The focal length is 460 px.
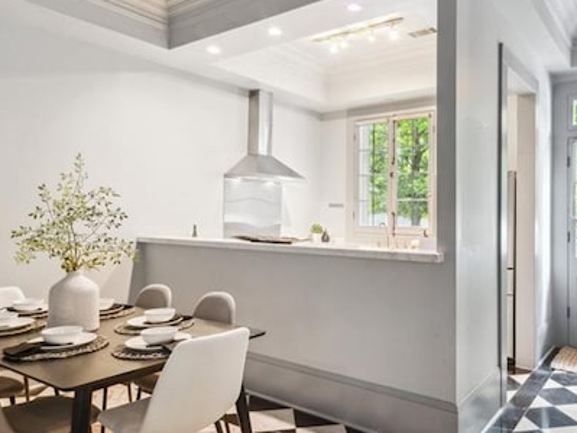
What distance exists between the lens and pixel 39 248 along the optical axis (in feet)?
7.91

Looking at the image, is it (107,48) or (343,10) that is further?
(107,48)

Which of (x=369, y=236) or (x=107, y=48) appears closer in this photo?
(x=107, y=48)

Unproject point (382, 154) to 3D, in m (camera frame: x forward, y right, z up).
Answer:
(5.81, 1.21, 0.79)

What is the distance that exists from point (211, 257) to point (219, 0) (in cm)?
201

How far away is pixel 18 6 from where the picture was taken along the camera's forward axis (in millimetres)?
3522

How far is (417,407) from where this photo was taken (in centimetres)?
251

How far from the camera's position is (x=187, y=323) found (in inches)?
97.9

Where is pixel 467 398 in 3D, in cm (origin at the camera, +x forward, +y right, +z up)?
(248, 101, -103)

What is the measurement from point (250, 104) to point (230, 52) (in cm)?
116

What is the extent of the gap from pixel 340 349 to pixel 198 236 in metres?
2.43

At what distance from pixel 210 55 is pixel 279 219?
84.1 inches

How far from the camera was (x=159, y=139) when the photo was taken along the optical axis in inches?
181

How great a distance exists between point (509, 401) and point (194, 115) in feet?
12.7

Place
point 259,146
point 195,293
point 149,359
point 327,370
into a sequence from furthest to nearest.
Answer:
point 259,146, point 195,293, point 327,370, point 149,359

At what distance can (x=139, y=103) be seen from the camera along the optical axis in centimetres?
447

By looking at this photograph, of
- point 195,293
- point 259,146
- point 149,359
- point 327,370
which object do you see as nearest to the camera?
point 149,359

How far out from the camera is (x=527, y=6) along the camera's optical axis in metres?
3.12

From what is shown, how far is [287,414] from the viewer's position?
10.0 feet

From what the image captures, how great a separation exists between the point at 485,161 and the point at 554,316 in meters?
2.56

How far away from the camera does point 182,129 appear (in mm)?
4804

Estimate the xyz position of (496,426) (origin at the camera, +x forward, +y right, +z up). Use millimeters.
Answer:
(2729, 1312, -1326)

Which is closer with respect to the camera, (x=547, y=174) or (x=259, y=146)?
(x=547, y=174)
